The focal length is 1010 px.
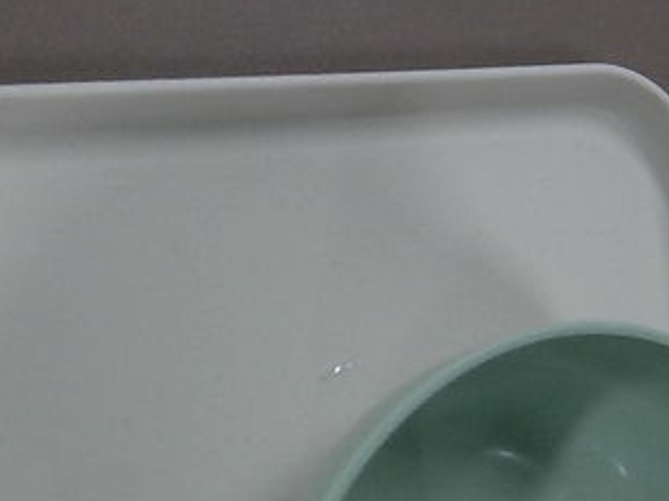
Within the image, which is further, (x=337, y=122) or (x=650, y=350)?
(x=337, y=122)

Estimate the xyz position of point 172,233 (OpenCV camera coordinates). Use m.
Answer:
(-0.036, -0.004, 0.227)

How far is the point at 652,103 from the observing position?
26.6cm

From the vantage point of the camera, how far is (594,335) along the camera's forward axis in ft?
0.671

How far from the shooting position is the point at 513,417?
0.757 ft

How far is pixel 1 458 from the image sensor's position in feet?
0.690

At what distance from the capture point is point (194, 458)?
22.5 centimetres

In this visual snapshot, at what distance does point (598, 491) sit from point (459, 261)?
0.217 ft

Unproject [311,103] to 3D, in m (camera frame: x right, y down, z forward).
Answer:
(-0.005, -0.034, 0.237)

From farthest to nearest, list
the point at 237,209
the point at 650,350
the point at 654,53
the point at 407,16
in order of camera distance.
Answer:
1. the point at 654,53
2. the point at 407,16
3. the point at 237,209
4. the point at 650,350

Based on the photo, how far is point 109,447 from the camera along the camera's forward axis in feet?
0.717

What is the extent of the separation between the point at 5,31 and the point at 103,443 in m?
0.089

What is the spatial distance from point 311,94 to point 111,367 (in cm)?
7.6

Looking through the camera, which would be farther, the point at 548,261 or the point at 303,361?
the point at 548,261

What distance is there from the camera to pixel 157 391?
22.3cm

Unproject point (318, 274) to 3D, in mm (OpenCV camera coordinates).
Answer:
(-4, 6, 238)

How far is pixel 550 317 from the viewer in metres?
0.261

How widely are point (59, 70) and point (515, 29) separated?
11.5 cm

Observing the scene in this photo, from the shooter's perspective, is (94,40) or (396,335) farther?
(396,335)

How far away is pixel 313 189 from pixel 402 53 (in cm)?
4.2

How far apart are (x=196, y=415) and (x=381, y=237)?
6.1 cm

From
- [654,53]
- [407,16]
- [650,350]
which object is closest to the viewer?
[650,350]

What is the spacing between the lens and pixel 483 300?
25.4cm
